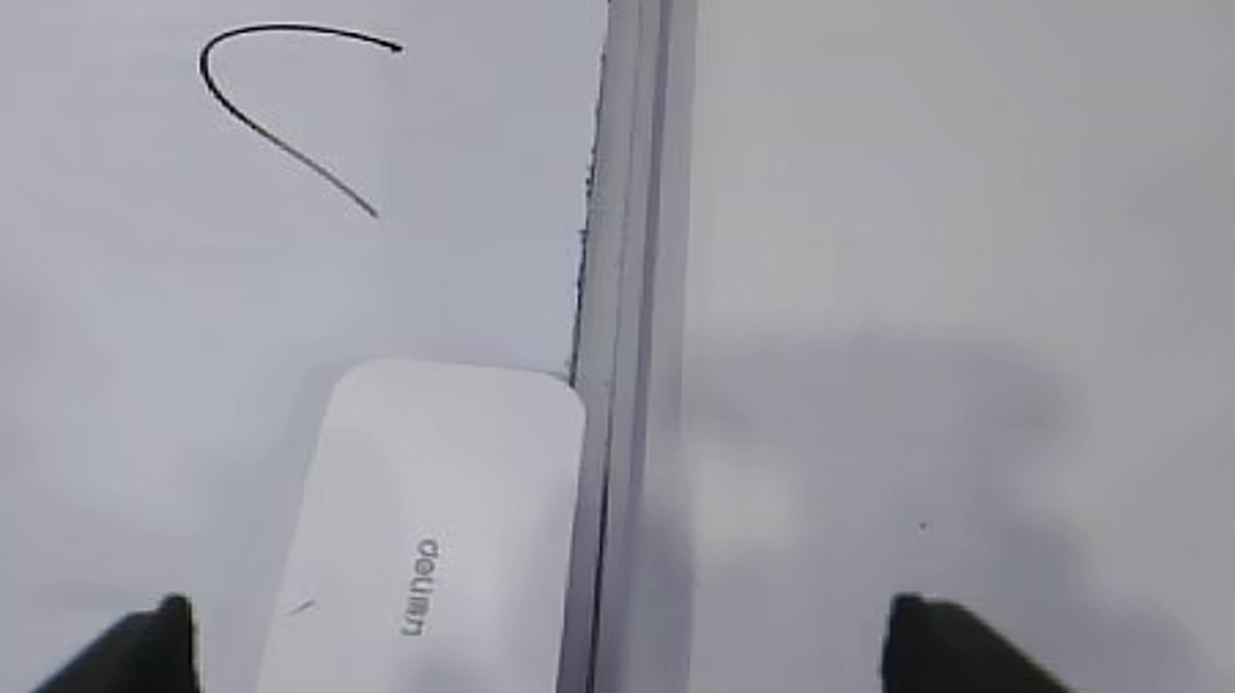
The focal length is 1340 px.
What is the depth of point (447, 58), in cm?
42.5
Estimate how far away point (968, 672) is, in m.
0.10
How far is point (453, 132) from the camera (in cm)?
40.5
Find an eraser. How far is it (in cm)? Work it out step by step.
Position in the image: (412, 639)
Opposite edges: (270, 630), (559, 662)
Size in pixels = sqrt((559 - 270)^2 + (662 - 630)^2) = 291 px
Physical size ≈ 6.0 cm
Depth = focal length * physical size / size in pixels = 1340 * 6.0 / 291 = 27.6 cm
